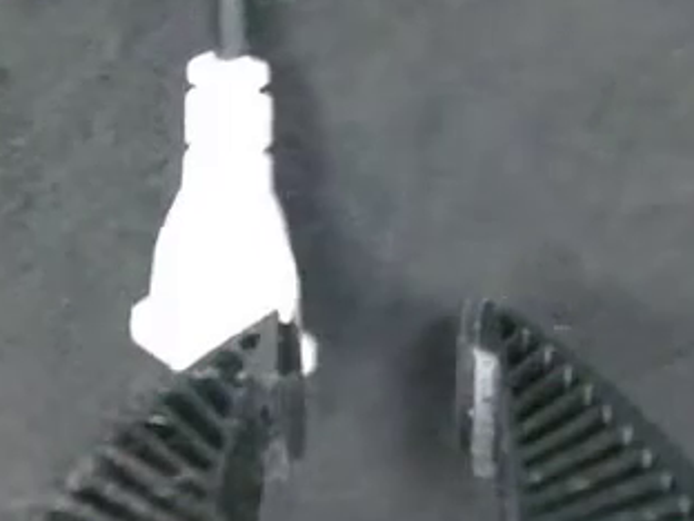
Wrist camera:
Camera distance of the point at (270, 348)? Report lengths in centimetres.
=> around 12.1 cm
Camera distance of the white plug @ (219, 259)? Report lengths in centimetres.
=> around 12.8 cm
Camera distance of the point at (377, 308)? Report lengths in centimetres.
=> around 14.0 cm
